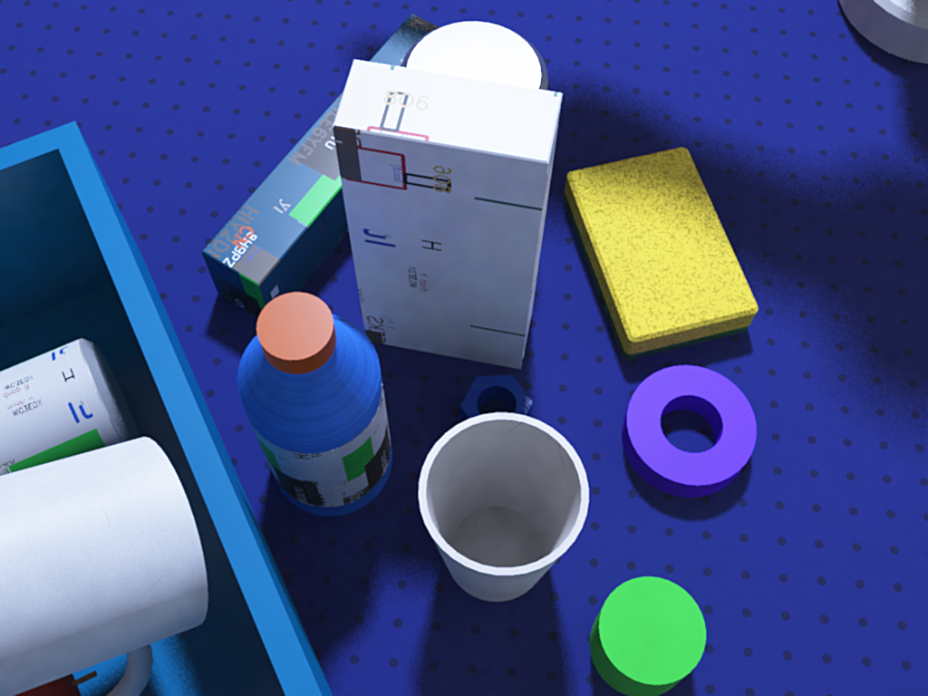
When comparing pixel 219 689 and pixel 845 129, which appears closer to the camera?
pixel 219 689

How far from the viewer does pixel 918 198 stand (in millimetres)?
629

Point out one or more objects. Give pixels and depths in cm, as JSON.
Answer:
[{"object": "cylinder", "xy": [647, 637], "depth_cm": 47.7}, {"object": "sponge", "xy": [658, 253], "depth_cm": 58.1}]

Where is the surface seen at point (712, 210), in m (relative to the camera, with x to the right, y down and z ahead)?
(0.138, -0.076, 0.594)

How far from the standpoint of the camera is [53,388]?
19.43 inches

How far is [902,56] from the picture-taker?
26.39 inches

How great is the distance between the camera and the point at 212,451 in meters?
0.426

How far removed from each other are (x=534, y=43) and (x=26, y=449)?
391mm

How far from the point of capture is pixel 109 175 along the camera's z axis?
630mm

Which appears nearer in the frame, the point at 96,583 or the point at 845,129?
the point at 96,583

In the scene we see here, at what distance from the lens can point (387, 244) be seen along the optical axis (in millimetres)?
488

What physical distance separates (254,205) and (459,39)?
0.455 feet

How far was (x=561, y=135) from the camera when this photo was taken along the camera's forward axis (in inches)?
25.45

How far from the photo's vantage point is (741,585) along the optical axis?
1.724ft

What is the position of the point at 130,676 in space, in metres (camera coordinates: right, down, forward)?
(-0.135, 0.133, 0.433)

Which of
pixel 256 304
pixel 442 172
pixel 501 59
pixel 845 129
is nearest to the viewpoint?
pixel 442 172

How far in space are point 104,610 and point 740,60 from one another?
503 millimetres

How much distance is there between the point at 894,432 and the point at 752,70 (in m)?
0.248
